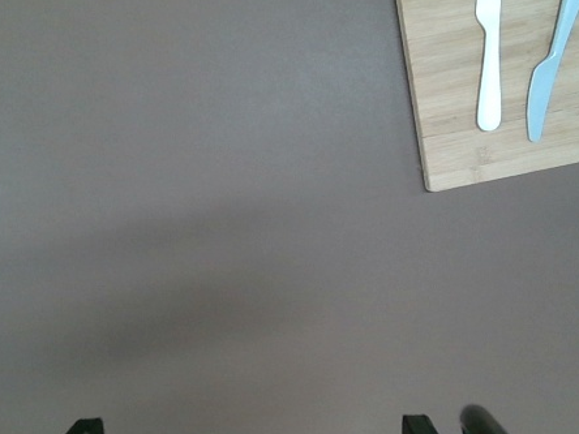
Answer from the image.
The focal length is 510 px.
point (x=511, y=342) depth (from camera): 544 millimeters
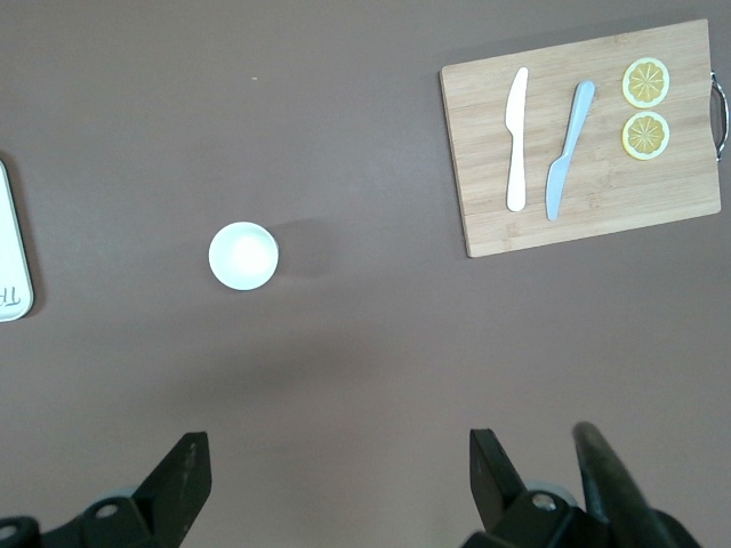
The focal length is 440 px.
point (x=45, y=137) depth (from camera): 549 millimeters
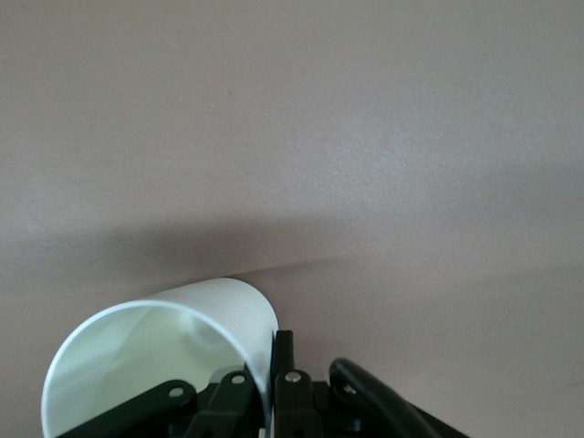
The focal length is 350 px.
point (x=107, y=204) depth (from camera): 187 millimeters
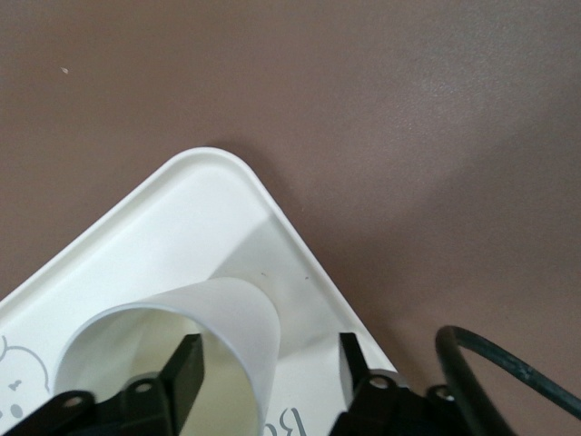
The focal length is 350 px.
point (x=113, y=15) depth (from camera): 197 millimeters
